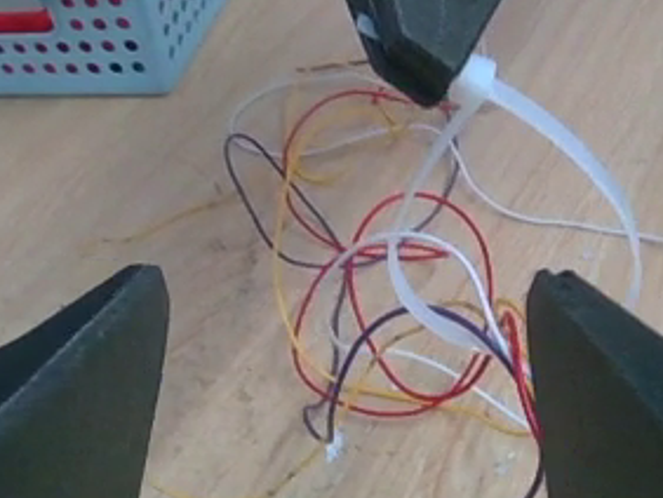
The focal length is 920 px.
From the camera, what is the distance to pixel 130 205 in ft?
1.58

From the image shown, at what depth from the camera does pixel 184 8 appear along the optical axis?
1.844 ft

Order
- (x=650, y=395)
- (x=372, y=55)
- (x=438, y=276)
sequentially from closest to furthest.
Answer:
1. (x=650, y=395)
2. (x=372, y=55)
3. (x=438, y=276)

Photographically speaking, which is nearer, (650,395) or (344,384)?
(650,395)

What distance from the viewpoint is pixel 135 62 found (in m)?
0.54

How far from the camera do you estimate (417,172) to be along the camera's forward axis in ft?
1.53

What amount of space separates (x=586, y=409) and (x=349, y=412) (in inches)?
10.14

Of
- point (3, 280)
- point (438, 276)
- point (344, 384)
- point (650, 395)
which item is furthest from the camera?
point (3, 280)

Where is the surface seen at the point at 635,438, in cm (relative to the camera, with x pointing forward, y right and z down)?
(9.2, 3.0, 1.9)

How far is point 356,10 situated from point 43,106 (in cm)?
45.6

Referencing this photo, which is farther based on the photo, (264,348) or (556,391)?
(264,348)

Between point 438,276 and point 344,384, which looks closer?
point 344,384

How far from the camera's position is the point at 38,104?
572 millimetres

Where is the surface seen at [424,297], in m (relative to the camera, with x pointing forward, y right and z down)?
(0.402, 0.040, 0.020)

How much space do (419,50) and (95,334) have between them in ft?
0.22

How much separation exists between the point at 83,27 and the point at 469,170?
0.788 ft

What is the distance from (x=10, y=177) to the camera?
1.695ft

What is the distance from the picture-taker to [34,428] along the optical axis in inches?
3.54

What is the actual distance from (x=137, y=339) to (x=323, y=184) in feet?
1.13

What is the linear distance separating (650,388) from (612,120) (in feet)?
1.34

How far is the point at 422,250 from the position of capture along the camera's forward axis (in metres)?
0.43

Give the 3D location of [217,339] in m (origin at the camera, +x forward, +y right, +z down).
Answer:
(0.403, -0.049, 0.039)

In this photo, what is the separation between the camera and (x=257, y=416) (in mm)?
368
